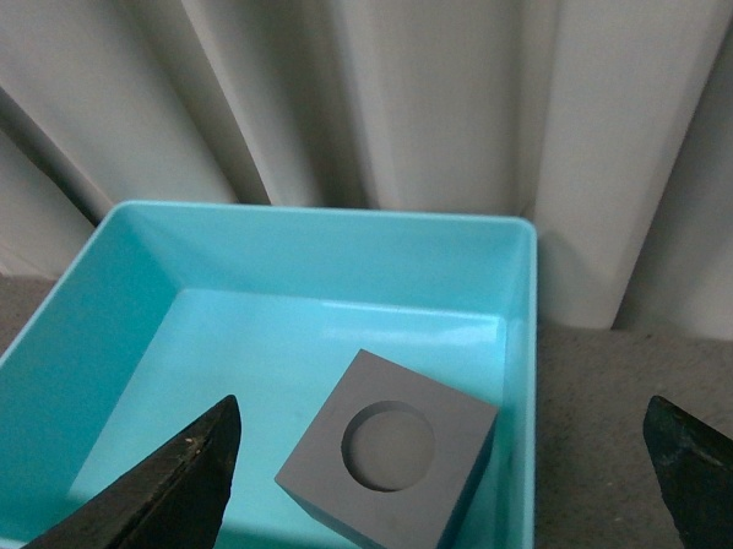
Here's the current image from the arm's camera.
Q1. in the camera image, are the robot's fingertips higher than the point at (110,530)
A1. Yes.

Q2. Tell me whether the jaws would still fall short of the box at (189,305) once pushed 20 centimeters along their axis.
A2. Yes.

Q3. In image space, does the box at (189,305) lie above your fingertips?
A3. Yes.

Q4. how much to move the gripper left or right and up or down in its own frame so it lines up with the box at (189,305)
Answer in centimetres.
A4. Left: 19.4 centimeters and down: 15.7 centimeters.

